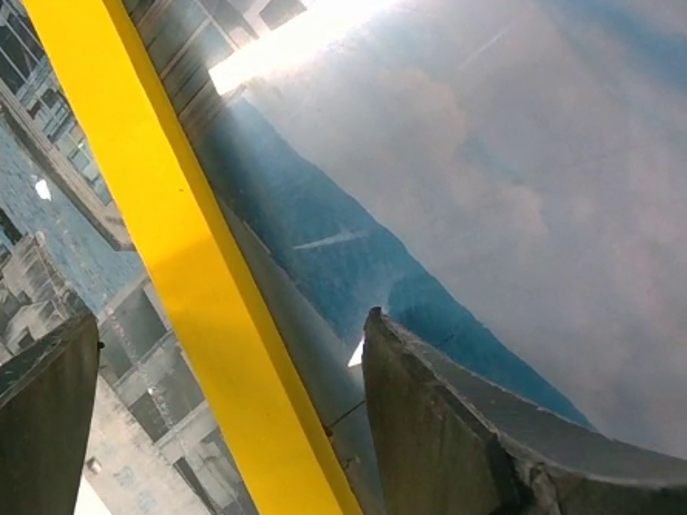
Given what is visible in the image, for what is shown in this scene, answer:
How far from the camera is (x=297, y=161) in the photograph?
162mm

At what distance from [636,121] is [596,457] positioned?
0.086 metres

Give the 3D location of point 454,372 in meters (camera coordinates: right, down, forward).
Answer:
(0.017, 0.018, 0.110)

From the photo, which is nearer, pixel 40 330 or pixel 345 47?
pixel 345 47

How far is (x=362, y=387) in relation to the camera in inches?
6.53

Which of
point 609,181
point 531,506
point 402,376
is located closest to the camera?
point 531,506

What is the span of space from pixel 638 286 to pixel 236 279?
84 millimetres

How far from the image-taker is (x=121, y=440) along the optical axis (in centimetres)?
19.0

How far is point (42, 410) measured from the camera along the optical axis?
98 millimetres

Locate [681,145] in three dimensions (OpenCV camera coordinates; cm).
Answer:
(6.4, -2.2, 14.0)

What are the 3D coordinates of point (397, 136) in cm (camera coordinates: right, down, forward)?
(1.1, -2.7, 15.4)

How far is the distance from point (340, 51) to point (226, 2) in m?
0.032

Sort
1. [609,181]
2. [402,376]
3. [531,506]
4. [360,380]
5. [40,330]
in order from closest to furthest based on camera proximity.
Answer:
1. [531,506]
2. [402,376]
3. [609,181]
4. [360,380]
5. [40,330]

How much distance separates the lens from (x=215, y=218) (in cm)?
15.6

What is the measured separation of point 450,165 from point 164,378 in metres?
0.096

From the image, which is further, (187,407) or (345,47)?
(187,407)

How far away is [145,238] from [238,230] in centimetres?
2.5

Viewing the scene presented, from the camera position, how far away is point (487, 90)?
14.8 cm

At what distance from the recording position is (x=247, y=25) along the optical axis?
160 millimetres

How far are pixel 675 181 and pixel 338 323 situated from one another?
0.076 metres

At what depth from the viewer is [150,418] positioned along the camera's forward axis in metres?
0.186

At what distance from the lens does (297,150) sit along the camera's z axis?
0.161m

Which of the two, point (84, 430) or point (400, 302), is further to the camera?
point (400, 302)
